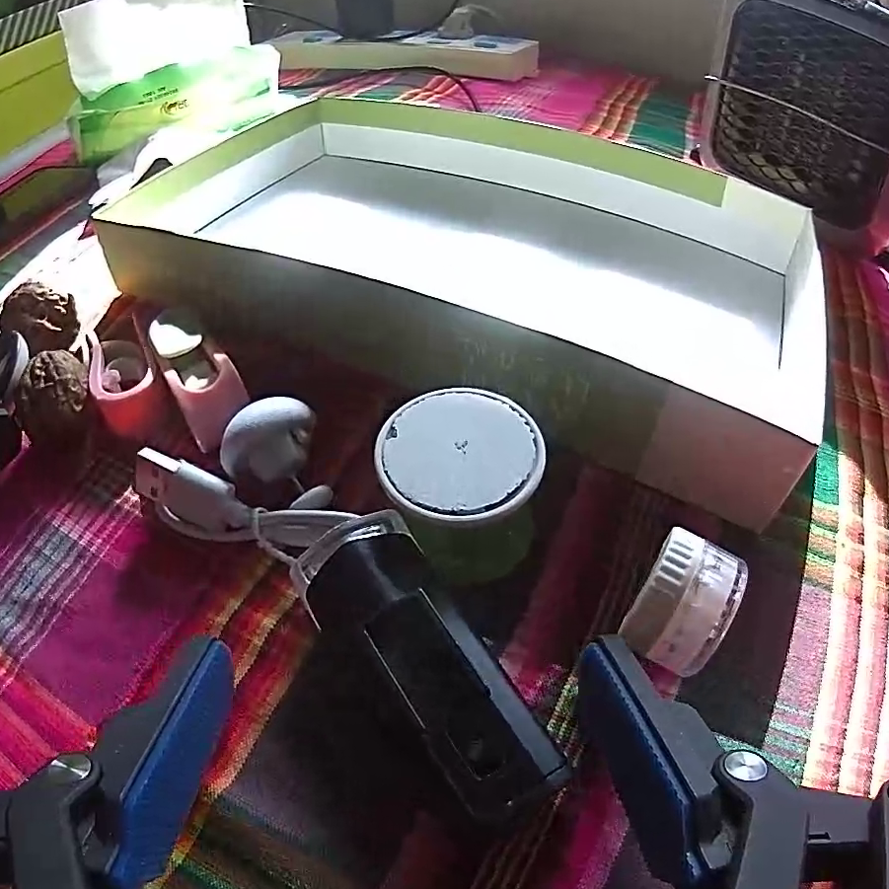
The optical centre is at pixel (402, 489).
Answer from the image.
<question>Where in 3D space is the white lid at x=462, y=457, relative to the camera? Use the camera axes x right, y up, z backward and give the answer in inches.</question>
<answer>(0.5, 0.3, -4.7)</answer>
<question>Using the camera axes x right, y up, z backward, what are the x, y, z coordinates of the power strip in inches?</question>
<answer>(2.1, 13.4, -15.2)</answer>
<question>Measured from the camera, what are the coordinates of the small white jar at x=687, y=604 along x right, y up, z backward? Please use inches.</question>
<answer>(2.1, -0.8, -4.1)</answer>
